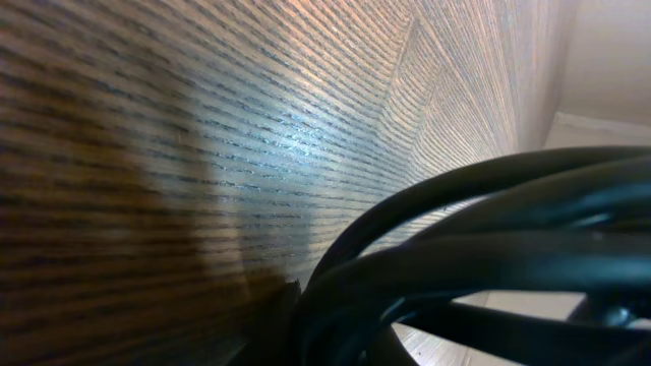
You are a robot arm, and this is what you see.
Relative to the camera, the point at (333, 45) sits at a depth of 8.0 cm.
Of the point at (64, 291) and the point at (283, 261), the camera is farther from the point at (283, 261).
The distance from the camera to the point at (286, 180) is 8.2 cm.
